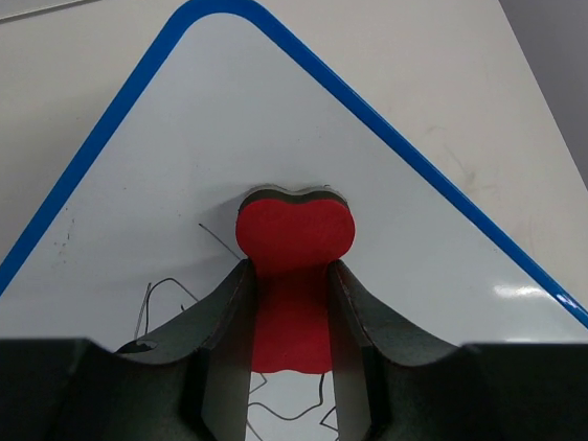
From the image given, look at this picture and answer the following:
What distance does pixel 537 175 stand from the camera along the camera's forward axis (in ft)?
1.493

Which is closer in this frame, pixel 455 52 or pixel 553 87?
pixel 455 52

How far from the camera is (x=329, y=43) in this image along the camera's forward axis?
0.344 m

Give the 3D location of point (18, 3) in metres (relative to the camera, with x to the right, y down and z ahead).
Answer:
(-0.157, -0.124, 0.233)

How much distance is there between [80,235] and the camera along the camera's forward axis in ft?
0.484

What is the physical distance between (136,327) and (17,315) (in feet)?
0.146

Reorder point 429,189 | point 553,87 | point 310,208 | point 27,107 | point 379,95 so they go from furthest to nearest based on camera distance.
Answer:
point 553,87, point 379,95, point 27,107, point 429,189, point 310,208

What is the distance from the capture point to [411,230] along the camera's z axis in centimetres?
15.9

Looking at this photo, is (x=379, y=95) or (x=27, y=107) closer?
(x=27, y=107)

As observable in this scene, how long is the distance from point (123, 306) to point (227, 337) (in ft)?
0.324

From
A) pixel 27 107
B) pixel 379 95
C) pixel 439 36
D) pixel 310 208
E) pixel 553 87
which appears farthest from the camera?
pixel 553 87

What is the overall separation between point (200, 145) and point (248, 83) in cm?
2.6

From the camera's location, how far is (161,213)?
147mm

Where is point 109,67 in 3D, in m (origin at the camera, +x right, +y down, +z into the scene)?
(-0.113, -0.094, 0.250)

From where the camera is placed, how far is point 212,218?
14.9cm

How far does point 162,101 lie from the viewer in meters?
0.132

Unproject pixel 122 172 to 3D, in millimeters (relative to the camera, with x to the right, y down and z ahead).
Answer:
(-58, -16, 139)

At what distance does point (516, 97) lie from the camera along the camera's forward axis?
46.2 centimetres

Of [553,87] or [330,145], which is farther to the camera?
[553,87]

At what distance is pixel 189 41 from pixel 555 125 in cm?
51.1

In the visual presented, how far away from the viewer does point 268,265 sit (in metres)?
0.140

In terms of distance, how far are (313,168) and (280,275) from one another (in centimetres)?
3.9

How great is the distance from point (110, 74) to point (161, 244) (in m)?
0.152
